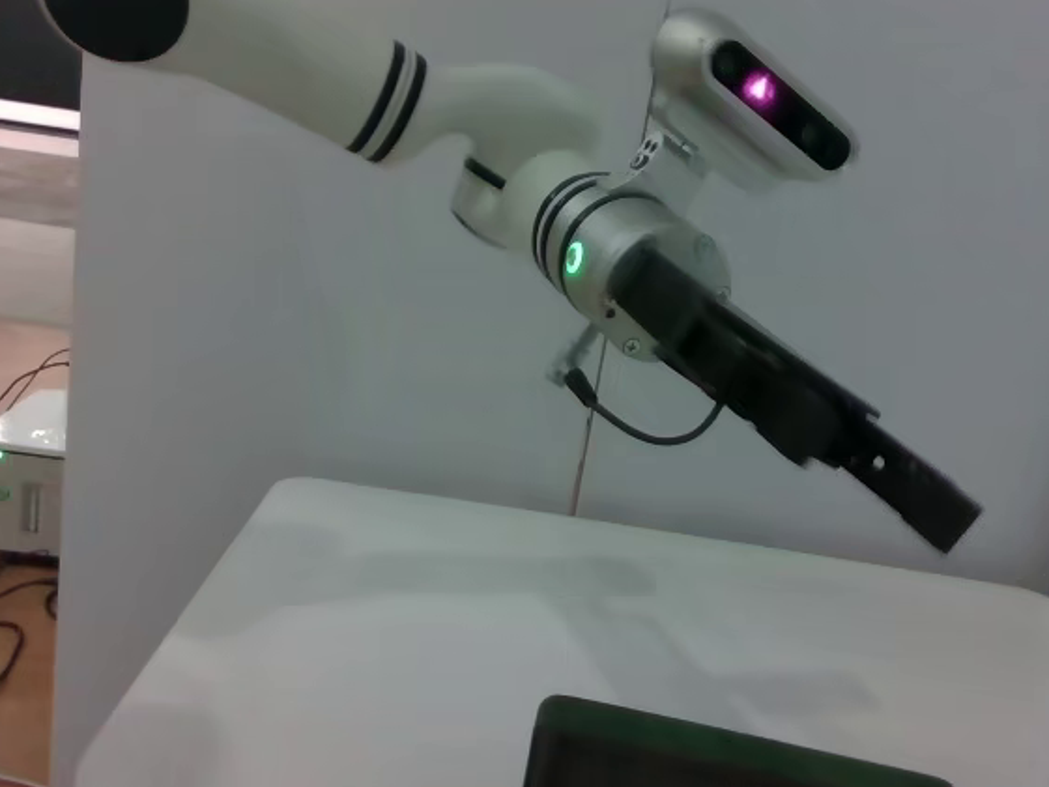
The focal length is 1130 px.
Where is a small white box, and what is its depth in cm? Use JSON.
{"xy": [23, 443], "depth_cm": 216.4}
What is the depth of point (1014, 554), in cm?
88.5
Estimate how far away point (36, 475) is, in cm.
216.7
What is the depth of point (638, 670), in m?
0.649
